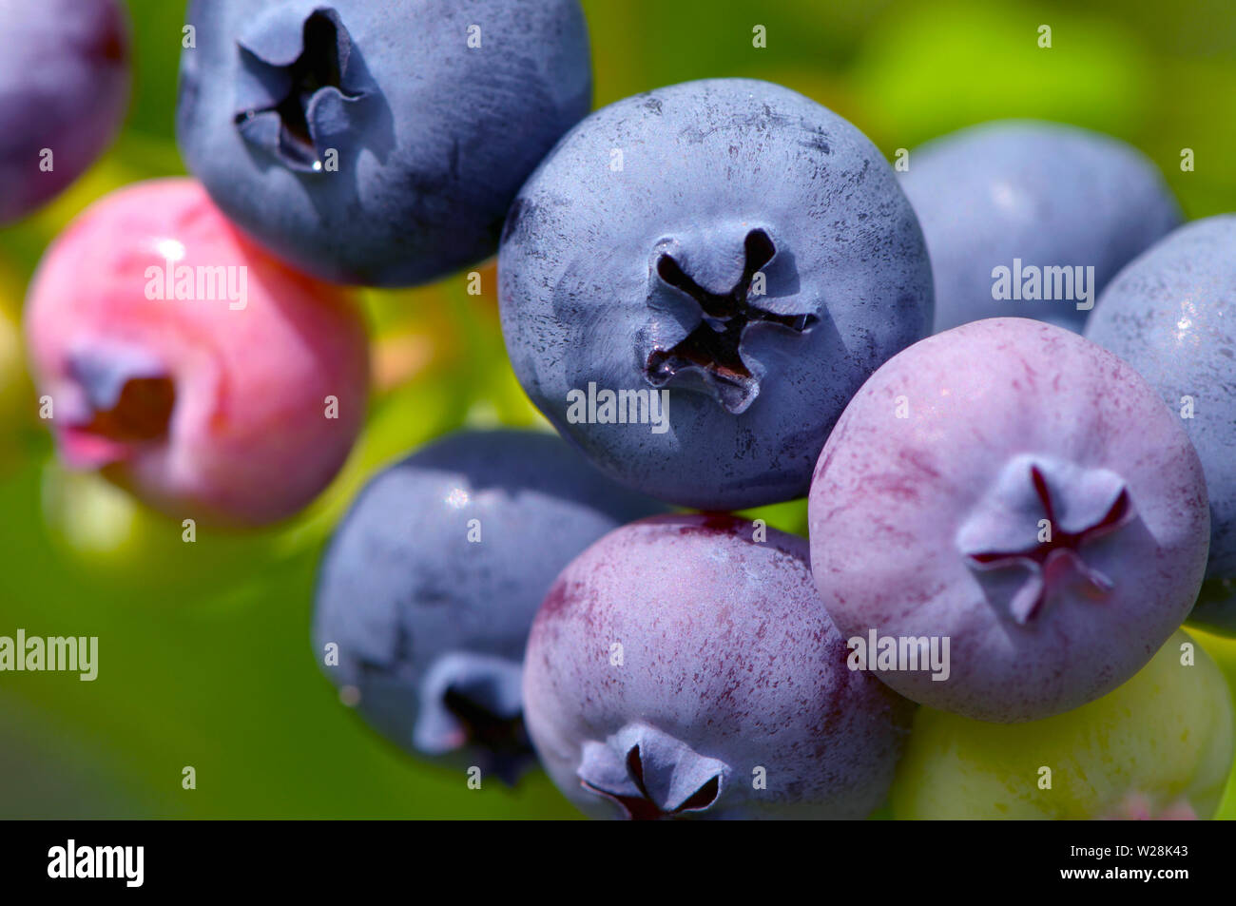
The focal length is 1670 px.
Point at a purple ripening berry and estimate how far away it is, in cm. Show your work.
Position in the image: (1010, 518)
Edge pixels: (865, 388), (1158, 647)
Size in pixels = √((1158 − 865)² + (647 − 388)²) = 391 px
Real size ≈ 1.3 cm
Distance = focal length × real size ÷ size in pixels = 1670 × 1.3 ÷ 391 = 5.6 cm
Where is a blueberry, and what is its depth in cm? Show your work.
Position in the image: (709, 287)
Edge pixels: (576, 443), (847, 124)
Size in pixels = √((847 − 576)² + (443 − 124)²) = 419 px
Real size ≈ 1.5 cm
Distance = focal length × real size ÷ size in pixels = 1670 × 1.5 ÷ 419 = 6.0 cm
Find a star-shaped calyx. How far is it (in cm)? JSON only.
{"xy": [715, 325], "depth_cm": 5.8}
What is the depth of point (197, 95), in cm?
6.6
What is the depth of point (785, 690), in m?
0.059
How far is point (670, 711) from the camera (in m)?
0.059
